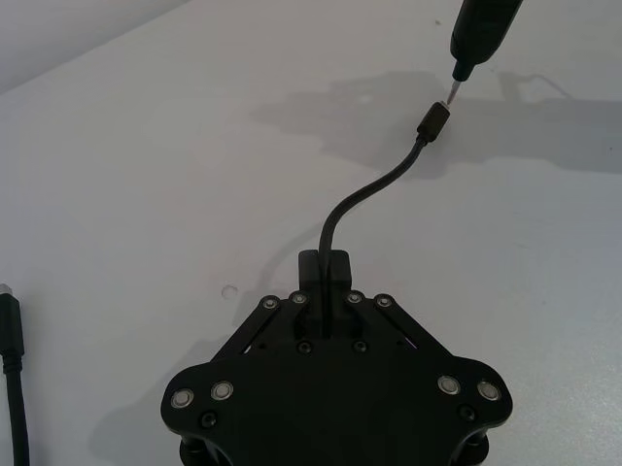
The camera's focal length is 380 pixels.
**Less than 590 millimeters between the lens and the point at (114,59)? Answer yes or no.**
yes

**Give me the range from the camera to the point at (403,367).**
~105 millimeters

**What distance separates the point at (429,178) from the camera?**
~219 millimeters

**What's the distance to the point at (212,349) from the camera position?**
~177 millimeters

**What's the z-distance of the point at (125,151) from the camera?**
~241 millimeters

